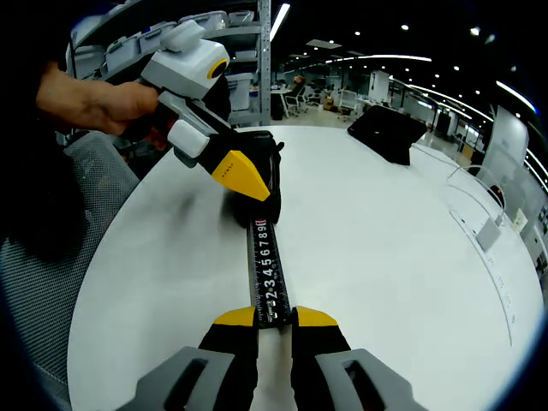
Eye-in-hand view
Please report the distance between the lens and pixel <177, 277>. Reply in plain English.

Roughly 0.144 m.

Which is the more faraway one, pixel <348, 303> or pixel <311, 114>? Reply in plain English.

Looks like pixel <311, 114>.

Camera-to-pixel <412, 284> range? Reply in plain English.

About 0.136 m from the camera.

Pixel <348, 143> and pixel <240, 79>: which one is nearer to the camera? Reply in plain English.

Pixel <348, 143>, I think.

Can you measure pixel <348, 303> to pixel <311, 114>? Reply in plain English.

Roughly 4.548 m in a straight line.

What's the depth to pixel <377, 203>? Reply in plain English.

It's roughly 0.230 m from the lens.

